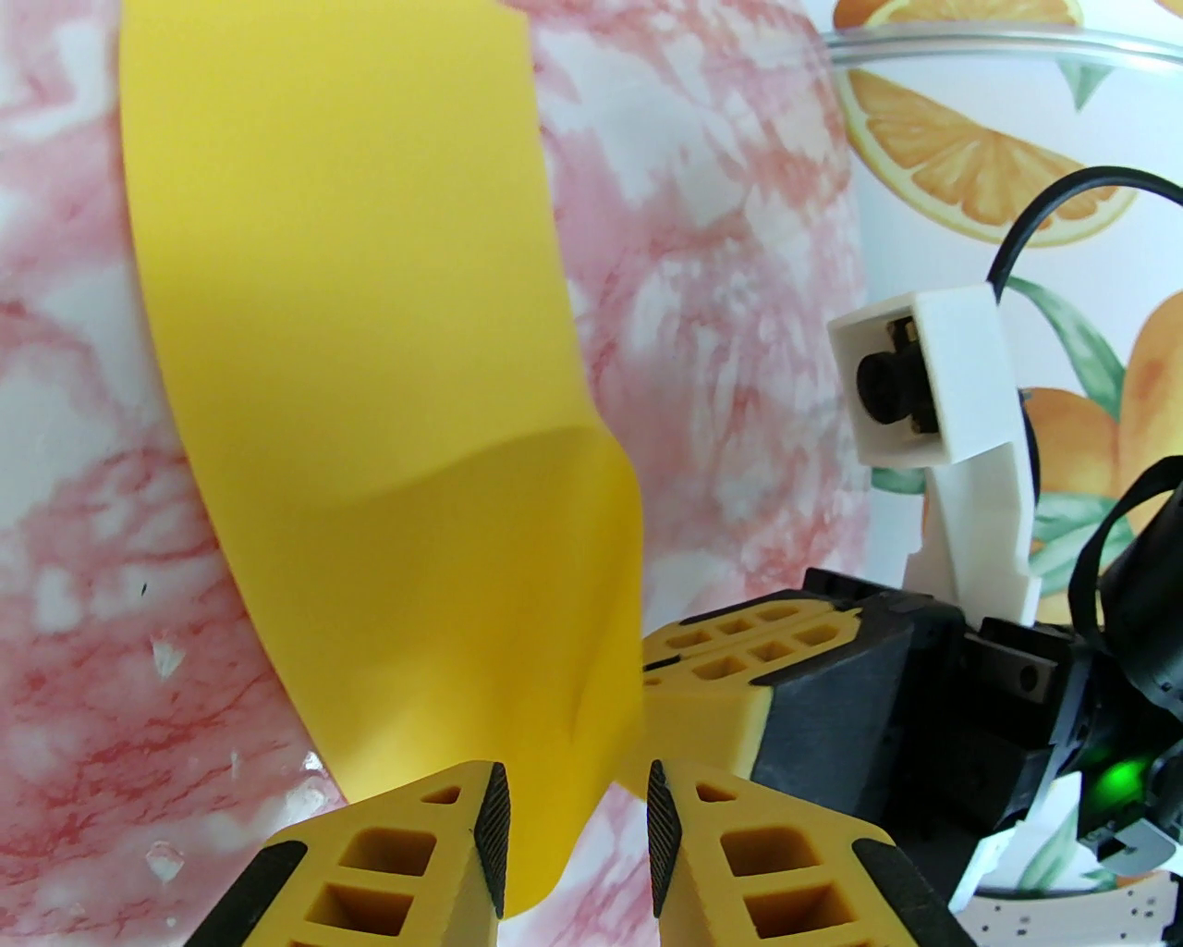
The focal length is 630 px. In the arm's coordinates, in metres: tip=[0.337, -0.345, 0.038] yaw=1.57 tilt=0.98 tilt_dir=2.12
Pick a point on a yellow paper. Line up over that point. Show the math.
Yellow paper: pixel (420, 491)
Where the gripper would land: (414, 717)
Error right in the picture: about 0.003 m
Error up in the picture: about 0.042 m
Picture right, in the arm's axes = (cos(yaw), sin(yaw)) = (cos(1.57), sin(1.57)) = (0.001, 1.000)
Picture up, in the arm's axes = (-sin(yaw), cos(yaw)) = (-1.000, 0.001)
Move = error right * picture right + error up * picture up = 0.003 * (0.001, 1.000) + 0.042 * (-1.000, 0.001) = (-0.042, 0.003) m
Goal = tip + move = (0.337, -0.345) + (-0.042, 0.003) = (0.295, -0.342) m
Distance to move = sqrt((-0.042)^2 + 0.003^2) = 0.042 m
Lined up to begin with (within 0.02 m)? 0.042 >= 0.02, so no
